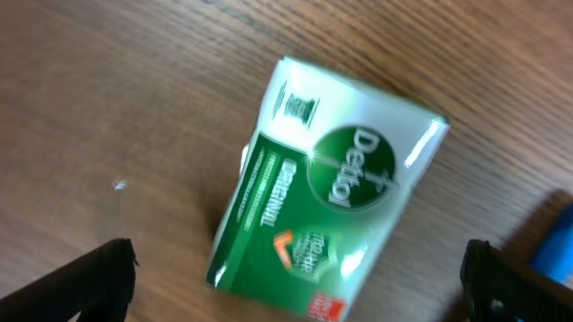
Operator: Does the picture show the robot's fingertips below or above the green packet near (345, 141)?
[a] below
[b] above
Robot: a
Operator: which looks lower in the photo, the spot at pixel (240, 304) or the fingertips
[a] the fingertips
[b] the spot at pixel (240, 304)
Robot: b
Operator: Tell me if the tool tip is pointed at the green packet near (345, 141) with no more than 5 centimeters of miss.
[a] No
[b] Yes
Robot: b
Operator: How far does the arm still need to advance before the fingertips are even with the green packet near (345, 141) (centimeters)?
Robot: 2.5 centimeters
